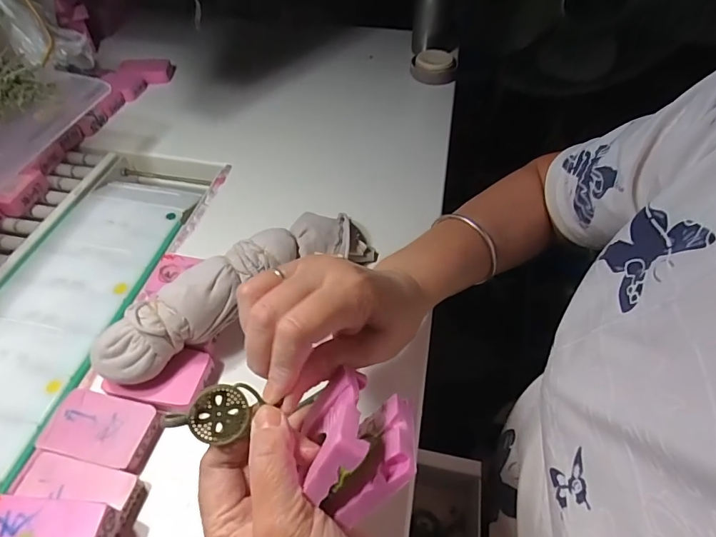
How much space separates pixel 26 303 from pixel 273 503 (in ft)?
1.048

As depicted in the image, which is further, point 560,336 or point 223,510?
point 560,336

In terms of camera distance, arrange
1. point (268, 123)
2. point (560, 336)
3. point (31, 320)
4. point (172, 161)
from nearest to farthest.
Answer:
point (560, 336) → point (31, 320) → point (172, 161) → point (268, 123)

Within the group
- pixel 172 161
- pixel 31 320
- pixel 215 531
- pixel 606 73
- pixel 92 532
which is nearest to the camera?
pixel 215 531

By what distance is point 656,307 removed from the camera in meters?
0.236

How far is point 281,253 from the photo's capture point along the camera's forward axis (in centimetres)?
36.2

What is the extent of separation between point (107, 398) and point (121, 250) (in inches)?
6.29

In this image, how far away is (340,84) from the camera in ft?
2.533

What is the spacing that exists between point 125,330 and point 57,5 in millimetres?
602

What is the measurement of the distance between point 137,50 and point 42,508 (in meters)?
0.751

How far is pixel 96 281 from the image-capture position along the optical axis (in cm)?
39.4

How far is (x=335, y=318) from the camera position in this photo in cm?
21.6

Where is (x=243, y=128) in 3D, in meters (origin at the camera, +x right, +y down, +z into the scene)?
(-0.174, -0.213, 0.659)

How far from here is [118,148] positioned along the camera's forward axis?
54.6 centimetres

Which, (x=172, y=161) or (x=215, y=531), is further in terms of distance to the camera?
(x=172, y=161)

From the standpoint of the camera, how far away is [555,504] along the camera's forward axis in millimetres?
248

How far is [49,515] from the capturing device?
248 millimetres

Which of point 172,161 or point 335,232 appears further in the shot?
point 172,161

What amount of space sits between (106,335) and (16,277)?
16.4cm

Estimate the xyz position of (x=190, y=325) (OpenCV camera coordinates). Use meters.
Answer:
(-0.122, 0.041, 0.315)

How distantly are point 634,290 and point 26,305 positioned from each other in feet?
1.523

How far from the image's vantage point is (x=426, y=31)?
2.214ft

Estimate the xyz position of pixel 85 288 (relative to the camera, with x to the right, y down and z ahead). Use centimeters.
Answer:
(-24.5, 1.8, 38.9)
